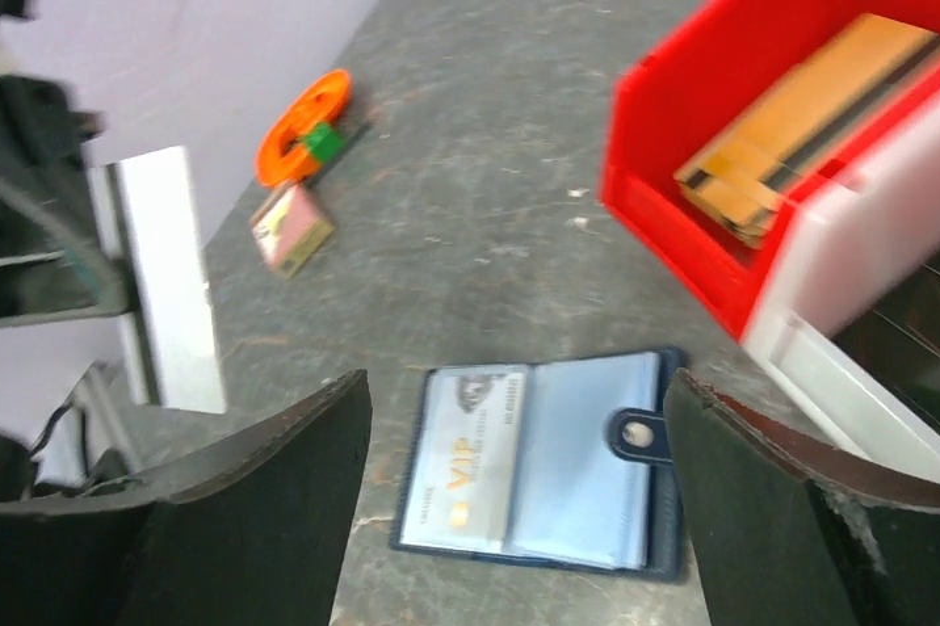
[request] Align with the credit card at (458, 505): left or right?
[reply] Left.
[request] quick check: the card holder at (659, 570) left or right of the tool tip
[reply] Right.
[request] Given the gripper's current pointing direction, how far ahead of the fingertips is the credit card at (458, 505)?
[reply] 1.0 inches.
